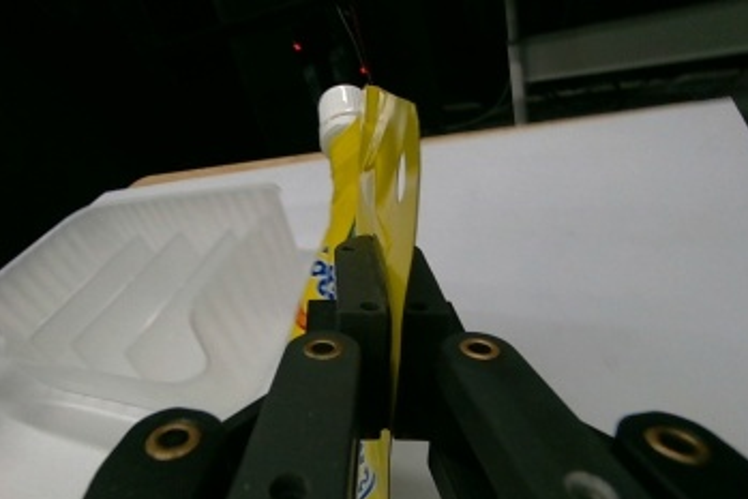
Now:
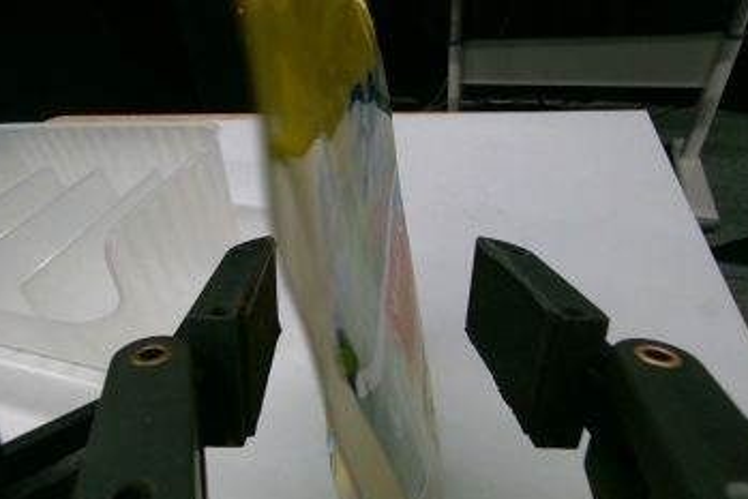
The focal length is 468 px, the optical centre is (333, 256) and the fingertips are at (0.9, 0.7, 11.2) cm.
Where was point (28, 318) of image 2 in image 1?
[133, 379]
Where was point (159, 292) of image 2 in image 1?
[240, 349]
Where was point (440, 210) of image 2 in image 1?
[506, 237]
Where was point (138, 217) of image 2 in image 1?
[216, 278]
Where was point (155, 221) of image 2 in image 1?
[231, 281]
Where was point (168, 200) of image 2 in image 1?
[240, 259]
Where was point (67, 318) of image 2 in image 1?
[165, 378]
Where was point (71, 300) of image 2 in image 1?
[167, 362]
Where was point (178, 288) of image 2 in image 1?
[257, 342]
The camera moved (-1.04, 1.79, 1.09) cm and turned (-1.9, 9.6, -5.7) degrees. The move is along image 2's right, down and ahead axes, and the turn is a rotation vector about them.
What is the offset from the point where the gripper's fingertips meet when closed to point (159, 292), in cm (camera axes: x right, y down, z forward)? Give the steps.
In image 1: (240, 349)
Lens distortion: small
With the camera's turn undone = (240, 349) rotated by (1.9, -9.6, 5.7) degrees = (147, 323)
Shift in y = 323 - 292 = 31 px
Pixels from centre = 323 - 256 = 67 px
Depth = (focal length × move down - pixels from centre × move ahead) / shift = (468 × 1.79 - 67 × 1.09) / 31 = (837.72 - 73.03) / 31 = 764.69 / 31 = 24.7 cm
Right of the camera = (x - centre x) × depth / focal length = (159 - 333) × 24.7 / 468 = -9.2 cm
Down from the camera = (y - centre y) × depth / focal length = (292 - 256) × 24.7 / 468 = 1.9 cm
Offset = (right, down, depth) - fingertips = (-9.2, 1.9, 24.7) - (0.9, 0.7, 11.2) = (-10.1, 1.2, 13.5) cm
Between the fingers? no
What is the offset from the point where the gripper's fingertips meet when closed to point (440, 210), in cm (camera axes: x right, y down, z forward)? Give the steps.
In image 1: (506, 237)
Lens distortion: small
With the camera's turn undone = (506, 237) rotated by (1.9, -9.6, 5.7) degrees = (423, 235)
Shift in y = 235 - 210 = 25 px
Pixels from centre = 235 - 256 = -21 px
Depth = (focal length × move down - pixels from centre × move ahead) / shift = (468 × 1.79 - (-21) × 1.09) / 25 = (837.72 - (-22.89)) / 25 = 860.61 / 25 = 34.4 cm
Right of the camera = (x - centre x) × depth / focal length = (440 - 333) × 34.4 / 468 = 7.9 cm
Down from the camera = (y - centre y) × depth / focal length = (210 - 256) × 34.4 / 468 = -3.4 cm
Offset = (right, down, depth) - fingertips = (7.9, -3.4, 34.4) - (0.9, 0.7, 11.2) = (7.0, -4.1, 23.2) cm
Between the fingers? no
